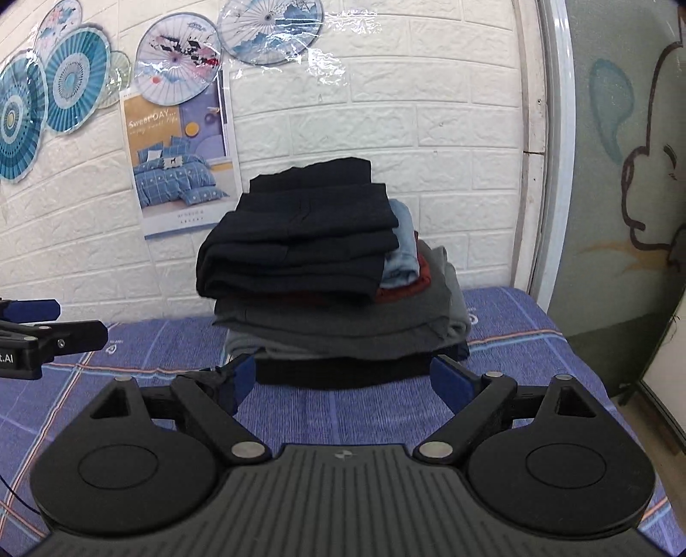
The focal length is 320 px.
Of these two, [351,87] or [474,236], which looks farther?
[474,236]

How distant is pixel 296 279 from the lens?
0.283m

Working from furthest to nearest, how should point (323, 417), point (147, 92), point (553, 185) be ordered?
point (553, 185)
point (147, 92)
point (323, 417)

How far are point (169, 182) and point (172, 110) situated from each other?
0.118 metres

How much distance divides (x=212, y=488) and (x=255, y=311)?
27.4 cm

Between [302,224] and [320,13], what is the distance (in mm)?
334

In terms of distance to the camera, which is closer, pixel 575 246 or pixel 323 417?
pixel 323 417

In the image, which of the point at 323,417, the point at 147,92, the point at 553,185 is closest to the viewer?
the point at 323,417

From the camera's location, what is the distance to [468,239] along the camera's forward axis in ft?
1.622

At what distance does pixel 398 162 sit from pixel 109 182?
48.7cm

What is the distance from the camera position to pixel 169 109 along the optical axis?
15.30 inches

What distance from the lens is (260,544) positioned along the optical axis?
0.034m

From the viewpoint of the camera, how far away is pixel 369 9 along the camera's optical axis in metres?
0.338

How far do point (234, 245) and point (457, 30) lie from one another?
444mm

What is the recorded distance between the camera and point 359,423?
0.260 meters

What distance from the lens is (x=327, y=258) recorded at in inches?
11.00

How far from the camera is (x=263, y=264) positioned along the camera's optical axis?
28.3 centimetres

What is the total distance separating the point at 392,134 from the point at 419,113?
0.052m

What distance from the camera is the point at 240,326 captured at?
31.3cm

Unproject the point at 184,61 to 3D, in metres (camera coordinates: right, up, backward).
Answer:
(-0.241, 0.330, -0.354)

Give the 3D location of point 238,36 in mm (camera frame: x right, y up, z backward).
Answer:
(-153, 355, -347)

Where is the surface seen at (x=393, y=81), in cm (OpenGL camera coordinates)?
(7.2, 28.5, -39.2)

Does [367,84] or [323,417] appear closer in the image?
[323,417]
